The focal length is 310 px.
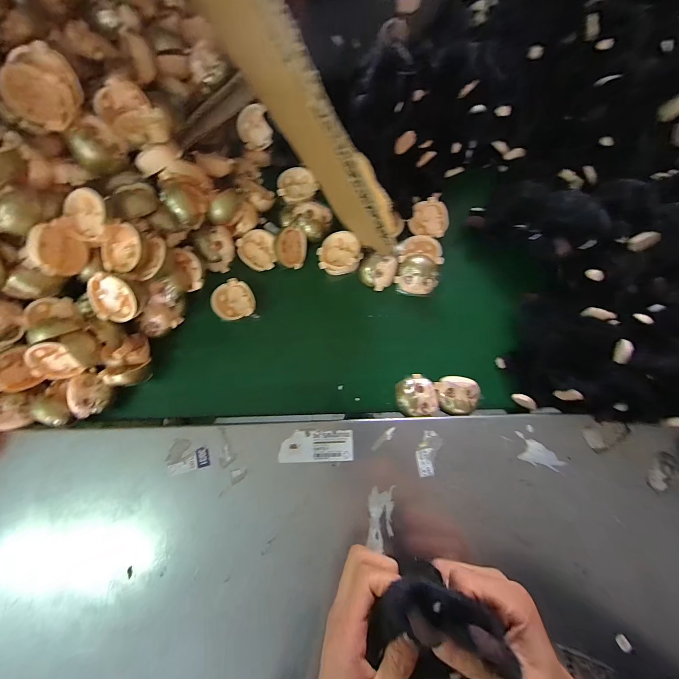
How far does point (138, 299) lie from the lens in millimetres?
323

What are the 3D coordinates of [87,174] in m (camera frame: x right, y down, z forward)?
(-0.255, -0.167, 0.316)

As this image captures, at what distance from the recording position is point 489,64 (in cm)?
37.0

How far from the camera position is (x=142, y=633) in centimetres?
29.1

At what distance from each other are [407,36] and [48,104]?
1.295 ft

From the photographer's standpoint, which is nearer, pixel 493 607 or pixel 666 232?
pixel 493 607

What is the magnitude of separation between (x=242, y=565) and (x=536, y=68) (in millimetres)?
635

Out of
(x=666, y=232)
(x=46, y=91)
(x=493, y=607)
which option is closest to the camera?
(x=493, y=607)

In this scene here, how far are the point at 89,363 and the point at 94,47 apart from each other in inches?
12.66

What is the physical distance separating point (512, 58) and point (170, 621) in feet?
2.31

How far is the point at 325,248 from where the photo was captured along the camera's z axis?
1.271 ft

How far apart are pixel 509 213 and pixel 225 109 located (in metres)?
0.37

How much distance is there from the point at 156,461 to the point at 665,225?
592 millimetres

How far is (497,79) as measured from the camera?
0.37 meters

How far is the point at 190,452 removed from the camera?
1.094ft

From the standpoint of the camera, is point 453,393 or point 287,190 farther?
point 287,190

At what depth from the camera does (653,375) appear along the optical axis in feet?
1.03

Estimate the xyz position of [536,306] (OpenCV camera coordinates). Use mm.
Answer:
(230, -38, 366)

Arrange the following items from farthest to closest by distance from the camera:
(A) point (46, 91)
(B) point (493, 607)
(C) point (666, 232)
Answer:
(C) point (666, 232) → (A) point (46, 91) → (B) point (493, 607)

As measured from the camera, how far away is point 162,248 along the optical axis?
1.068 feet

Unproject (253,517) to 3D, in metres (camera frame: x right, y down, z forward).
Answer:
(-0.087, 0.181, 0.316)

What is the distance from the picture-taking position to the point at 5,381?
0.33 metres

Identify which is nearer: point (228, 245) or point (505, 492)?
point (505, 492)
